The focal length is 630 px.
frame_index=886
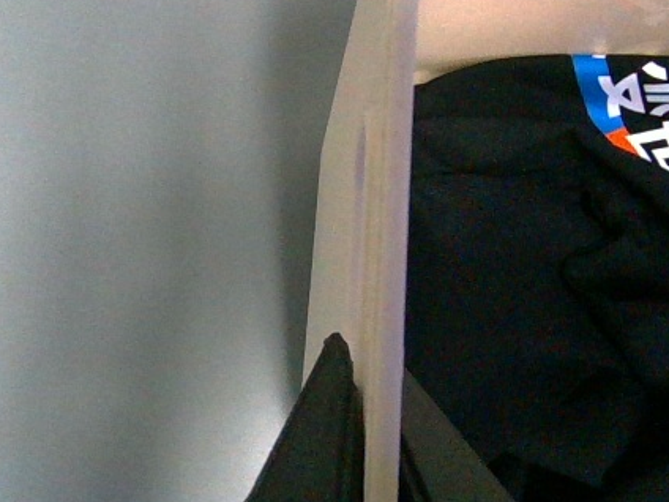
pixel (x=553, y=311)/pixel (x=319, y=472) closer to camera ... Pixel (x=319, y=472).
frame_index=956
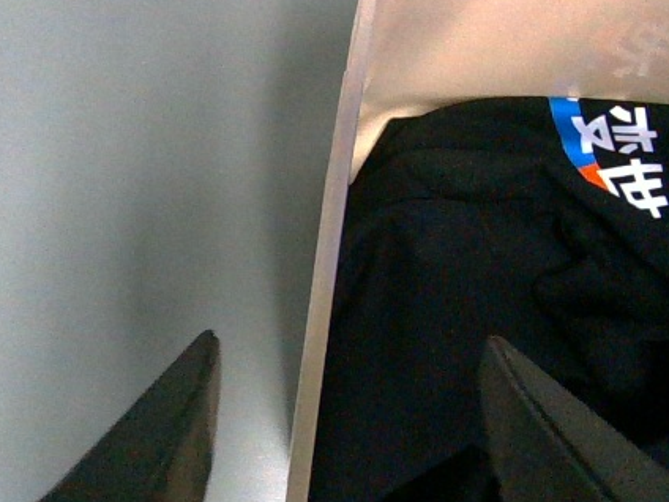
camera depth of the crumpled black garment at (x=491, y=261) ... 279 mm.
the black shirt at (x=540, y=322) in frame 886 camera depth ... 258 mm.
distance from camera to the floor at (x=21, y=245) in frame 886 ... 288 mm.
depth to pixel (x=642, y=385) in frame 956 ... 270 mm.
